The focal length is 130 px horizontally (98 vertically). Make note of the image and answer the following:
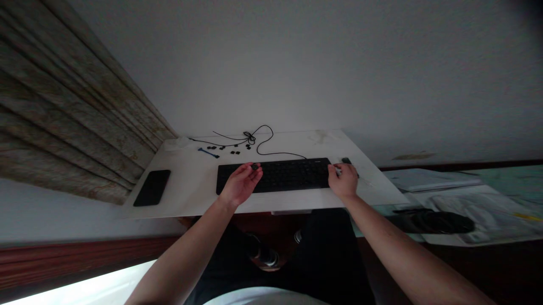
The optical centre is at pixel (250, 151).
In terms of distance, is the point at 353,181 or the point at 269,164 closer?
the point at 353,181

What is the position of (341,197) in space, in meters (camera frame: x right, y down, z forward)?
(0.257, 0.172, 0.375)

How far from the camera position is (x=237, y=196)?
31.6cm

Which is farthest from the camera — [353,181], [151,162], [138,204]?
[151,162]

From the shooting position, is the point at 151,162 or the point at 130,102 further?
the point at 151,162

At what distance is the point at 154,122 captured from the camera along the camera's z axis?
20.76 inches

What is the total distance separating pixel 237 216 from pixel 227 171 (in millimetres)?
634

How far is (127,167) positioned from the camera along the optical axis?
446mm

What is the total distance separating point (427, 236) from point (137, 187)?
113.6 cm

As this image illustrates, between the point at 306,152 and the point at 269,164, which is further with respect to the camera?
the point at 306,152

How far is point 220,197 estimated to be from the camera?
12.24 inches

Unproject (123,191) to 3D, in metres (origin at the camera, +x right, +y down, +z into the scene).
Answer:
(-0.420, 0.173, 0.436)

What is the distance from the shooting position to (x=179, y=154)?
0.57 m

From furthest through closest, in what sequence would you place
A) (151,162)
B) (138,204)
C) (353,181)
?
(151,162) > (138,204) > (353,181)

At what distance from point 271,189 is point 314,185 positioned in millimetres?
145

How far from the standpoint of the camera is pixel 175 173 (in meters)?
0.50

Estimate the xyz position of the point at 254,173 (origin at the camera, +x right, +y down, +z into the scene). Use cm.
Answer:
(1.0, 8.0, 36.7)

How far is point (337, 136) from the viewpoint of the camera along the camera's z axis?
59.2 cm

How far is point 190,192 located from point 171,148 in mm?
296

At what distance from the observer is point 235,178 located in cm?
33.4

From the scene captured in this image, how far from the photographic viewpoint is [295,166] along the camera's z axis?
0.48m

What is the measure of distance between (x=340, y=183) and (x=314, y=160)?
0.14 m

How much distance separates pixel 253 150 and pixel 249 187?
0.26 meters
